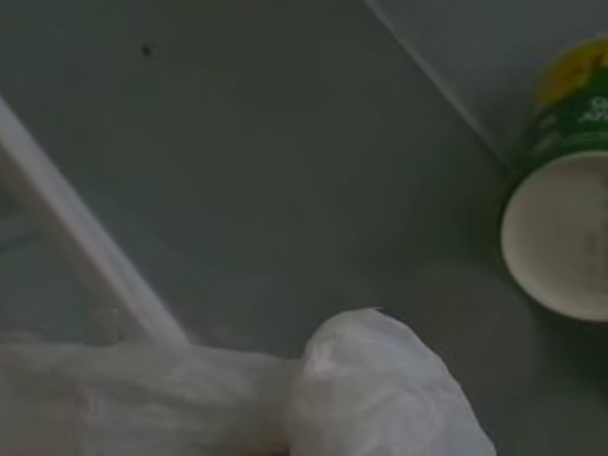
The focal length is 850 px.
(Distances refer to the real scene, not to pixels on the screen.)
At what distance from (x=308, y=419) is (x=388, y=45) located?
352mm

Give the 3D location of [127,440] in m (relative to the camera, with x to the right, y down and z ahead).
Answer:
(-0.020, 0.024, 0.096)

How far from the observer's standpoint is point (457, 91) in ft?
1.353

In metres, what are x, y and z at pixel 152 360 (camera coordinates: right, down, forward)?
(-0.018, 0.016, 0.101)

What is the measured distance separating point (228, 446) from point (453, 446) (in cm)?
2.4

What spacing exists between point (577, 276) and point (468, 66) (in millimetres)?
162

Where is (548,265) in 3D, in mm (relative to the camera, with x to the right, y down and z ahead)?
(77, 12, 274)

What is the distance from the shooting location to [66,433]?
0.325 feet

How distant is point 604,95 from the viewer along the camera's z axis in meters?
0.291

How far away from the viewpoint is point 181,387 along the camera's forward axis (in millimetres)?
96

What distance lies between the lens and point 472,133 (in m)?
0.408

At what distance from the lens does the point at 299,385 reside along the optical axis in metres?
0.085

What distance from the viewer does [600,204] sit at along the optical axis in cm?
26.5

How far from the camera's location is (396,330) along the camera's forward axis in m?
0.094

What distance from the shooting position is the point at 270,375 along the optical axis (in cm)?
9.4
